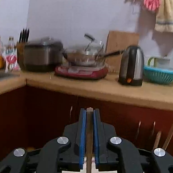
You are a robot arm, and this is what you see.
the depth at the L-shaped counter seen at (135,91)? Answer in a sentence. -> The estimated depth of the L-shaped counter seen at (135,91) from the camera is 69 cm.
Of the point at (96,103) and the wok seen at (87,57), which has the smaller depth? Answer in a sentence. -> Checking the point at (96,103) against the wok seen at (87,57), the one with less depth is the point at (96,103).
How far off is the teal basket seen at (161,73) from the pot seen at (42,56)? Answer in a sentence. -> A straight line from the pot seen at (42,56) to the teal basket seen at (161,73) would be 79 cm long.
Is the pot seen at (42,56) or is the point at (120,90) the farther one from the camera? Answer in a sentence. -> Comparing how far the pot seen at (42,56) and the point at (120,90) are from the camera, the farther is the pot seen at (42,56).
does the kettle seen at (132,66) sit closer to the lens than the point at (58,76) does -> Yes
